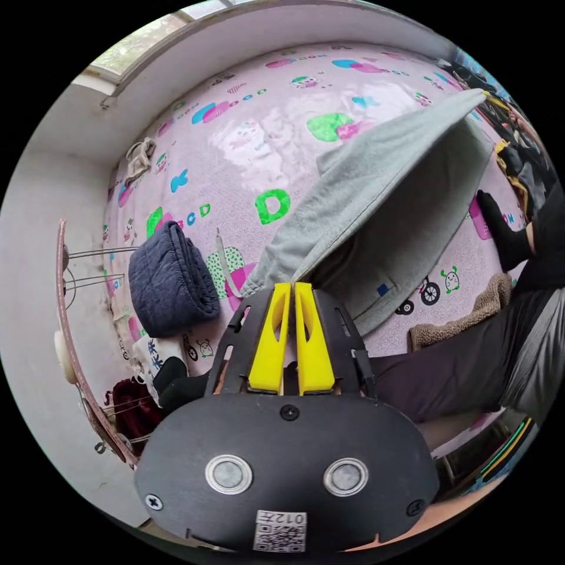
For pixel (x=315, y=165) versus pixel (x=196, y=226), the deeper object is pixel (x=196, y=226).
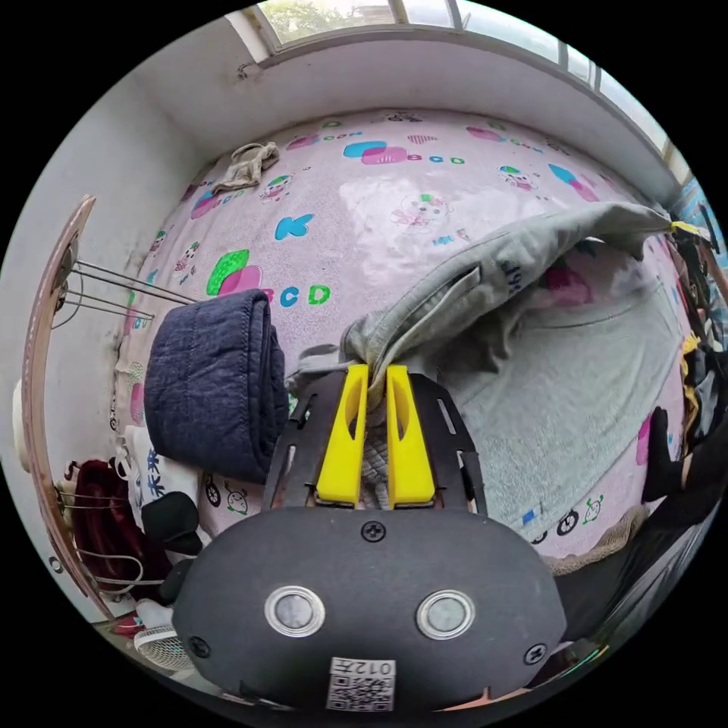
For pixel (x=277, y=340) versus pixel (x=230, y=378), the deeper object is pixel (x=277, y=340).
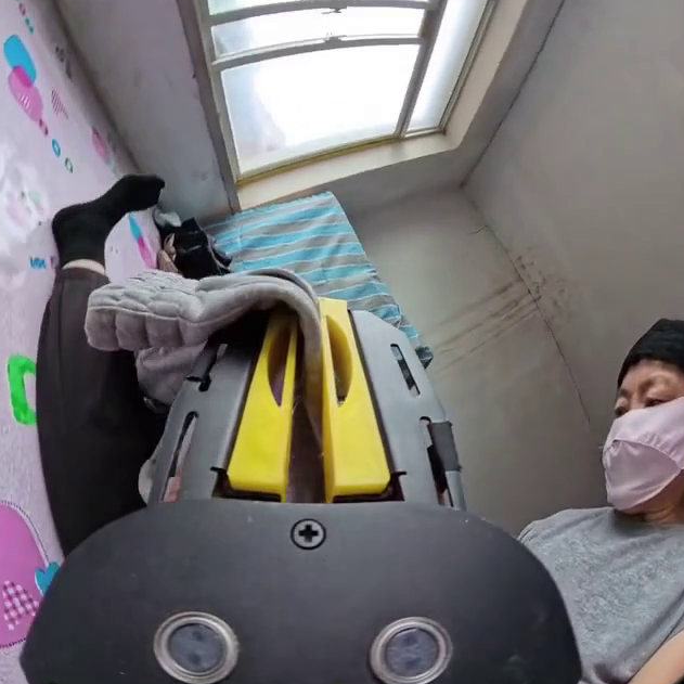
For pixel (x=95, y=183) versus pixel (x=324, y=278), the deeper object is pixel (x=324, y=278).
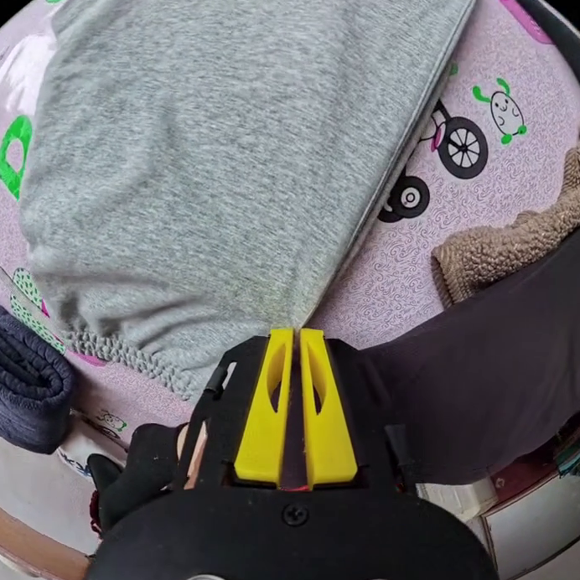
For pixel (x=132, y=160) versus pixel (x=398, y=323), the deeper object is pixel (x=398, y=323).
